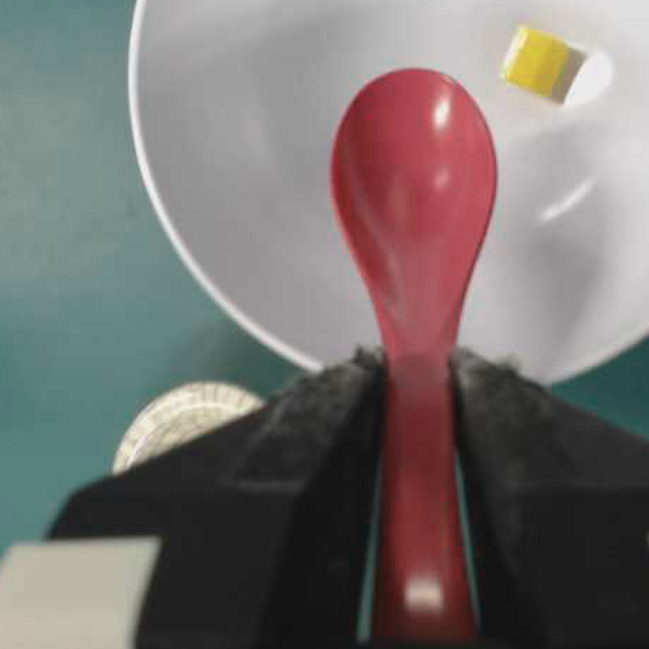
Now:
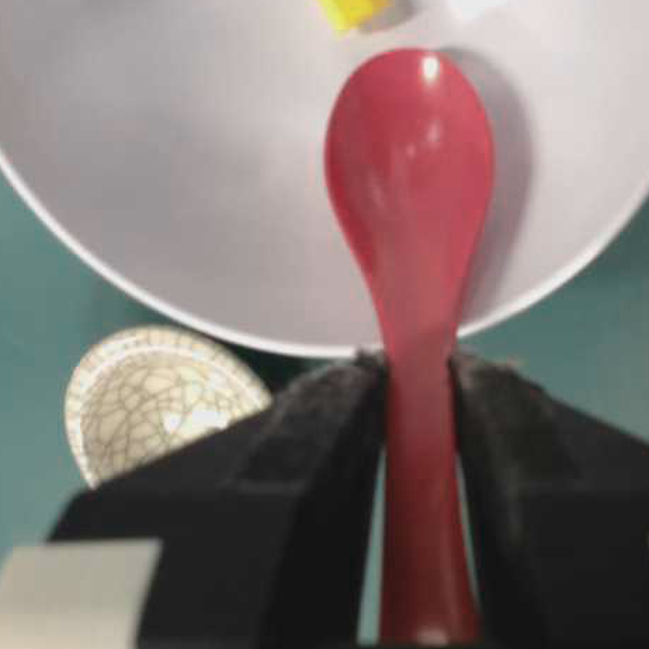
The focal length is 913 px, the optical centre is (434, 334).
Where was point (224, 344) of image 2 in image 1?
hidden
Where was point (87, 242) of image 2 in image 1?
[202, 255]
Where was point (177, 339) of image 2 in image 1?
[246, 399]
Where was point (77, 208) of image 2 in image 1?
[201, 228]
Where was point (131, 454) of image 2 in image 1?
hidden
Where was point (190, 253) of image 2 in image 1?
[285, 293]
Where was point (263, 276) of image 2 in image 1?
[345, 325]
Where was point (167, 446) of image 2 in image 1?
hidden
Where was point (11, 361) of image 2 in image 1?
[82, 419]
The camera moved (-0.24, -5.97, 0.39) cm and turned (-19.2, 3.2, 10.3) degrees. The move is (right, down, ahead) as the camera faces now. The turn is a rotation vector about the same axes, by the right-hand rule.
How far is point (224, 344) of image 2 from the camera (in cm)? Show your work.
In image 1: hidden, so can't triangulate
Estimated depth ≈ 27.7 cm
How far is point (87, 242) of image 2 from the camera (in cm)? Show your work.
In image 1: (202, 255)
Lens distortion: small
Corrected for the turn = (202, 255) rotated by (19.2, -3.2, -10.3) degrees = (84, -23)
Parallax in y = -23 - 242 = -265 px
Pixels from centre = -23 - 334 = -357 px
Depth = (focal length × move down - pixels from centre × move ahead) / parallax = (913 × (-5.97) - (-357) × 0.39) / (-265) = (-5450.61 - (-139.23)) / (-265) = -5311.38 / (-265) = 20.0 cm
